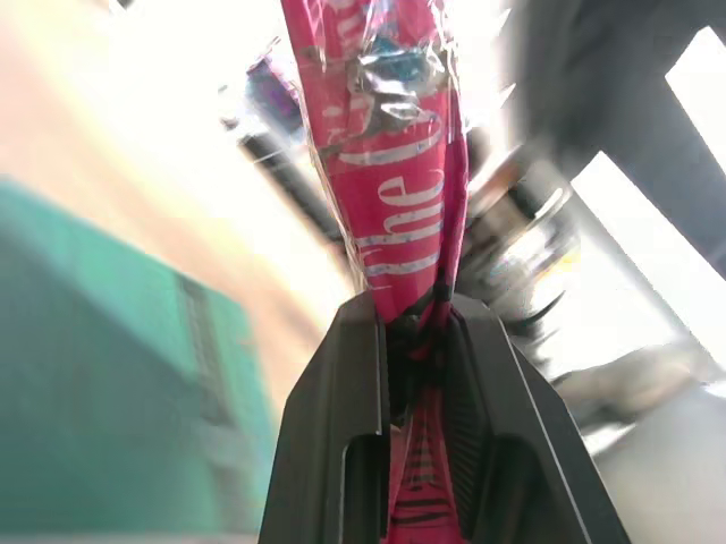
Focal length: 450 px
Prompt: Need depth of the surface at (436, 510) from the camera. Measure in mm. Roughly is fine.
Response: I'd say 78 millimeters.

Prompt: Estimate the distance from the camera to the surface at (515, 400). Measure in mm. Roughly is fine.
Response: Looks like 62 millimeters.

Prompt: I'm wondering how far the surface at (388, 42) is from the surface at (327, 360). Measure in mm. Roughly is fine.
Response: ~46 millimeters

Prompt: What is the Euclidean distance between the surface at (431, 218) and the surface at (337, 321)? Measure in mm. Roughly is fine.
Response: 23 millimeters or so.

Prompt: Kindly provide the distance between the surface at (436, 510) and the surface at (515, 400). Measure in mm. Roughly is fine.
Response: The distance is about 30 millimeters.

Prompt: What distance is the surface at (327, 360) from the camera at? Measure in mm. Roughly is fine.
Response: Close to 67 millimeters.

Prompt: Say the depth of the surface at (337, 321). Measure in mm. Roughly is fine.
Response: About 74 millimeters from the camera.

